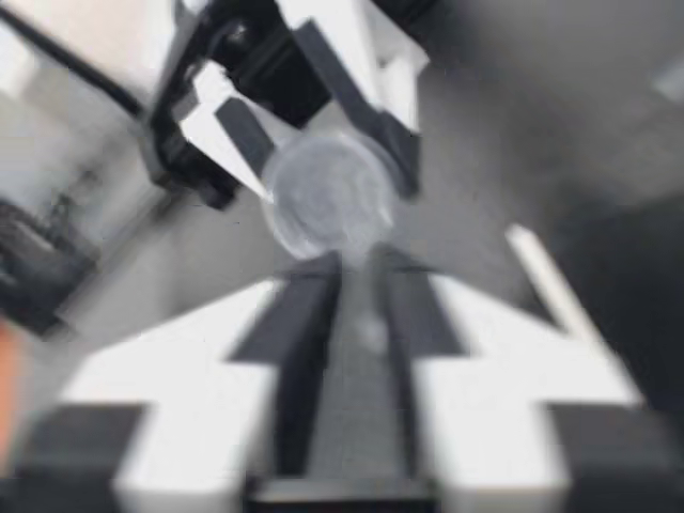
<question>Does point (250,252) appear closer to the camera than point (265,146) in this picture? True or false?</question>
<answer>false</answer>
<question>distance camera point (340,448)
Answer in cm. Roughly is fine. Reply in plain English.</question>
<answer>Approximately 38 cm.</answer>
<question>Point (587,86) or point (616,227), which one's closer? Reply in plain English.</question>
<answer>Should be point (616,227).</answer>
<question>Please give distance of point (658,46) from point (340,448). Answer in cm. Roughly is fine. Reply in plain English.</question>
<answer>It's about 27 cm.</answer>
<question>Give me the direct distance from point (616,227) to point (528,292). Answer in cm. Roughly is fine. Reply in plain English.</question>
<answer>Around 5 cm, point to point.</answer>
